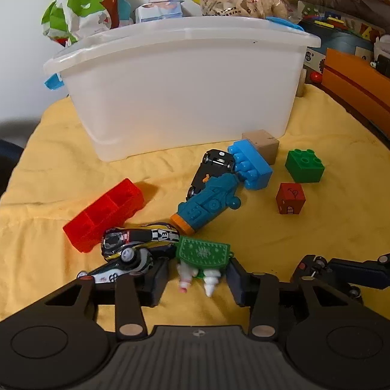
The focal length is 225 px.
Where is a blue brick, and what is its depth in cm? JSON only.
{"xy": [251, 167], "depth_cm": 20.4}
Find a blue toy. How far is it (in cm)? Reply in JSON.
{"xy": [208, 202], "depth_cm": 18.2}
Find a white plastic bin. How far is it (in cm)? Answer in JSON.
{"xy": [184, 87], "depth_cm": 19.1}
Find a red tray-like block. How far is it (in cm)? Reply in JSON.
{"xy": [104, 215], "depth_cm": 18.2}
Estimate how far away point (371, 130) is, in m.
0.308
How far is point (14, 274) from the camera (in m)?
0.163
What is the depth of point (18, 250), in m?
0.178
